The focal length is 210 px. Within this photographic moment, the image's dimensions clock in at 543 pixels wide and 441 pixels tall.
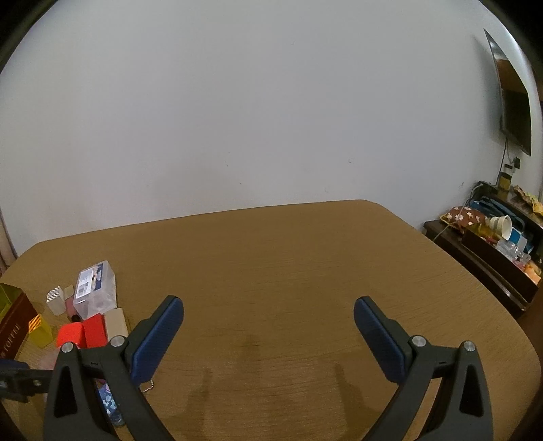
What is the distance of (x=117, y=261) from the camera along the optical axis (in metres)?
0.294

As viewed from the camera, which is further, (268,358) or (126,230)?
(126,230)

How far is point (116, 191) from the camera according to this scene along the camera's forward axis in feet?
1.420

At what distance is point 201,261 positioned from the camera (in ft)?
0.979

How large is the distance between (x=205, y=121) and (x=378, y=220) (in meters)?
0.430

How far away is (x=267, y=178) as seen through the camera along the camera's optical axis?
47.0cm

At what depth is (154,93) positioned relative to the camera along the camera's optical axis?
13.18 inches

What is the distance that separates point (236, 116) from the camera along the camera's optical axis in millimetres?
394

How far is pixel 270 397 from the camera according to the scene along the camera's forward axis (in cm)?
13.0

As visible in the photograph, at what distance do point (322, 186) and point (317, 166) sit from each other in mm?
52

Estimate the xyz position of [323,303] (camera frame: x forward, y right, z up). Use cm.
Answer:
(22.3, 6.0, -7.9)

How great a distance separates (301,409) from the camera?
0.119 meters

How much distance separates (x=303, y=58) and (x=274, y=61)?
0.217 ft

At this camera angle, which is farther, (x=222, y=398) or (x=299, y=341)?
(x=299, y=341)

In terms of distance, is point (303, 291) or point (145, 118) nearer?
point (303, 291)

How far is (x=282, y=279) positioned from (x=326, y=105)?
38.6cm

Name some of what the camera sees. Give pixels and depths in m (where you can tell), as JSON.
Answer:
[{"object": "brown table", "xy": [288, 271], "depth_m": 0.276}, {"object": "wall screen", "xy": [516, 101]}, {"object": "dark side cabinet", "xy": [488, 254]}]

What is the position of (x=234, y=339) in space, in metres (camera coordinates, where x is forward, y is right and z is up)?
(0.182, -0.034, -0.102)
